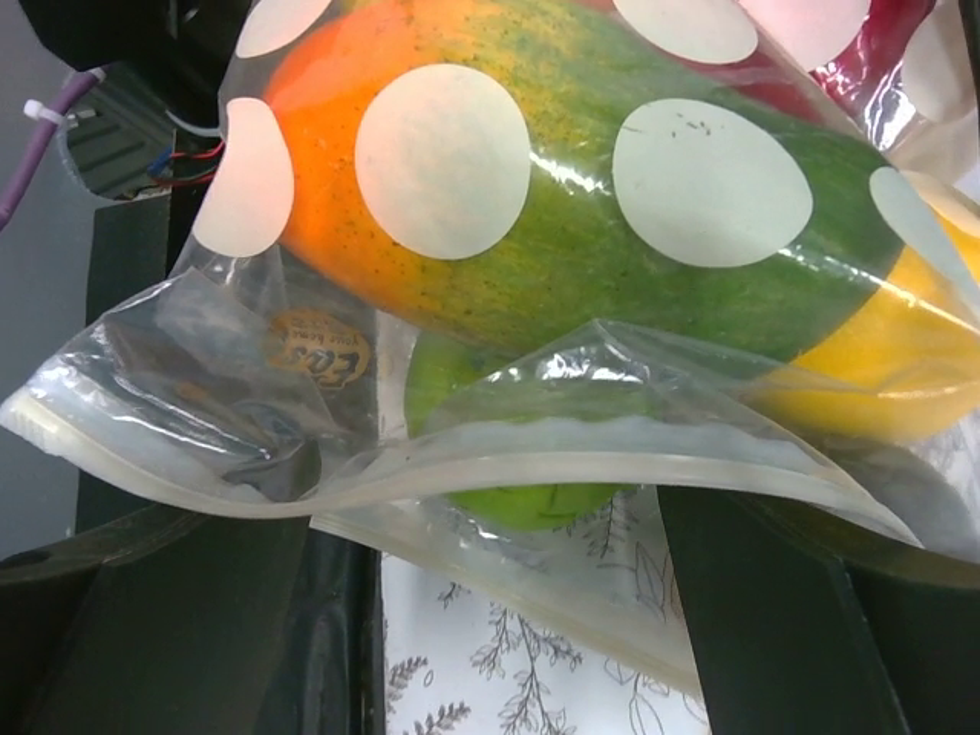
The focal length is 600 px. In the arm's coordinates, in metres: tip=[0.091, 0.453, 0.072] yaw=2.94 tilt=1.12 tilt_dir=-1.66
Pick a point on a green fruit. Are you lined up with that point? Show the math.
Green fruit: pixel (447, 366)
Where the gripper would land if lowered vertically: (522, 468)
Offset right in the picture ~ 0.003 m
Offset up in the picture ~ 0.011 m
Picture right, in the arm's axes = (cos(yaw), sin(yaw)) = (cos(2.94), sin(2.94)) = (-0.980, 0.200)
Picture up, in the arm's axes = (-sin(yaw), cos(yaw)) = (-0.200, -0.980)
Move = offset right * picture right + offset up * picture up = 0.003 * (-0.980, 0.200) + 0.011 * (-0.200, -0.980) = (-0.005, -0.010) m
Target = tip + move = (0.091, 0.453) + (-0.005, -0.010) = (0.086, 0.443) m
Distance to move = sqrt((-0.005)**2 + (-0.010)**2) = 0.011 m
Lined up (within 0.02 m)? 0.011 < 0.02, so yes
